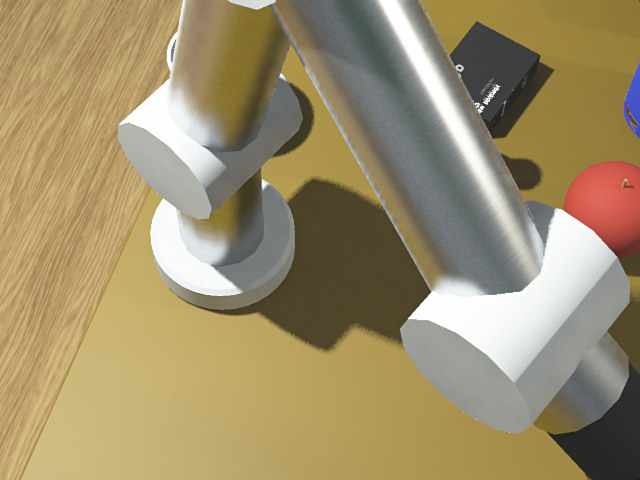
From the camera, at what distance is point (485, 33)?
119.4 centimetres

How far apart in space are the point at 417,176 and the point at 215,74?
17.5cm

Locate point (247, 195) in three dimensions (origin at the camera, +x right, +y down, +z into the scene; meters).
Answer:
(-0.056, -0.034, 0.987)

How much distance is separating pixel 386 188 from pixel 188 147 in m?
0.233

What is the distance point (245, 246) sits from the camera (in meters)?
1.053

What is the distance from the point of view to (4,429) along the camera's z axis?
177.1cm

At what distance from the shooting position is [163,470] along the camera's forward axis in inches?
40.14

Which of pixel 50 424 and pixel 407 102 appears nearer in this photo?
pixel 407 102

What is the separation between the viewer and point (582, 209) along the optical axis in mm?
1067

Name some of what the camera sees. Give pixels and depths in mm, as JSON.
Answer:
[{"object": "box", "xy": [493, 70], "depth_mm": 1174}]

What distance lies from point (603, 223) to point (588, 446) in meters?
0.327

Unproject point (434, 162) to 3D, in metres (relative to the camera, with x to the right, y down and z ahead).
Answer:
(0.061, -0.041, 0.681)

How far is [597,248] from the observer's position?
729 mm

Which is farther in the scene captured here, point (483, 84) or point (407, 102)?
point (483, 84)

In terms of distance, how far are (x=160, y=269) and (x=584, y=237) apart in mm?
455

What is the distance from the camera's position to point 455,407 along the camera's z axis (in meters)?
1.048

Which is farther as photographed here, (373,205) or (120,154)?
(120,154)

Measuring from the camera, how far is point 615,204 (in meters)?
1.055
